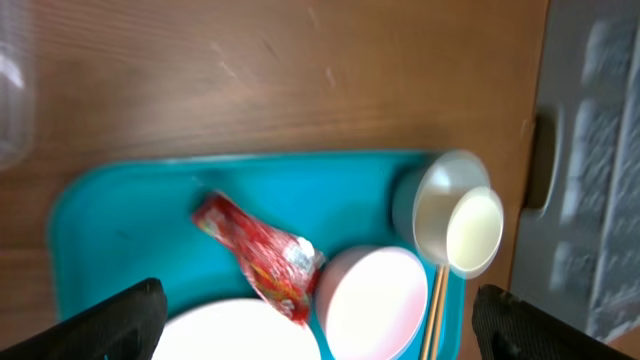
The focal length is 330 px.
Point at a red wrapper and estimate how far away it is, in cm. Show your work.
Pixel: (278, 258)
Edge pixels: (244, 273), (285, 232)
Span in pixels = sqrt((285 - 244)^2 + (273 - 232)^2) = 58 px
True span: about 5.0 cm
Distance = focal length * true span / span in pixels = 330 * 5.0 / 58 = 28.4 cm
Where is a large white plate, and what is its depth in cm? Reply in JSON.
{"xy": [234, 329], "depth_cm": 28.4}
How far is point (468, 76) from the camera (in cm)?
39.6
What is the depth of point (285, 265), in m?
0.293
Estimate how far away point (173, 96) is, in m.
0.240
